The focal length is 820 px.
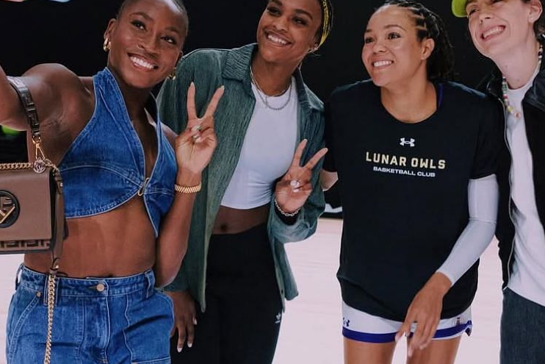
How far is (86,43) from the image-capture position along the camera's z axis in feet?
33.7

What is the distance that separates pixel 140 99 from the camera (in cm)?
202

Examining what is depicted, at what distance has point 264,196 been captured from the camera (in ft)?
8.34

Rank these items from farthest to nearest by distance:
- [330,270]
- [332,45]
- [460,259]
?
[332,45], [330,270], [460,259]

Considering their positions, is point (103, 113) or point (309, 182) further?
point (309, 182)

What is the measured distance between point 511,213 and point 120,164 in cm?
104

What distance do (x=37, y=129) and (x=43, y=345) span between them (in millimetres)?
470

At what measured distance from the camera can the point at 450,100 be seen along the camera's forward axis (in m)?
2.28

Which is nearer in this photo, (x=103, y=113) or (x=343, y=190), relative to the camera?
(x=103, y=113)

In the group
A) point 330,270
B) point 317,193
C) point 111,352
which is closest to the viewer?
point 111,352

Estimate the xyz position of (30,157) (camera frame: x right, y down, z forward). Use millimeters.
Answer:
(-536, -54, 1833)

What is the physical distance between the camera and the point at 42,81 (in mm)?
1780

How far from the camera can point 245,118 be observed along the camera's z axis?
2508 mm

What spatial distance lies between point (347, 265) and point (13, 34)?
9.11 metres

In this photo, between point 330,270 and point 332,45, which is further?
point 332,45

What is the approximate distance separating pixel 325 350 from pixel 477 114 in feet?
8.16

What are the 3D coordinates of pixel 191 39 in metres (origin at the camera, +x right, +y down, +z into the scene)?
(-0.97, -1.71, 9.86)

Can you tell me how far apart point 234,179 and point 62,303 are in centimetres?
82

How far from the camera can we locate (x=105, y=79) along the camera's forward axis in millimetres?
1926

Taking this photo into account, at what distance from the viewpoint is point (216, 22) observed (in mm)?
9720

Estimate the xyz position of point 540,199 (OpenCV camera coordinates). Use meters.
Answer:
(0.67, 0.04, 2.06)

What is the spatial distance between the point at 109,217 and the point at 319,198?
957 mm

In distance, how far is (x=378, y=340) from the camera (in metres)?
2.35
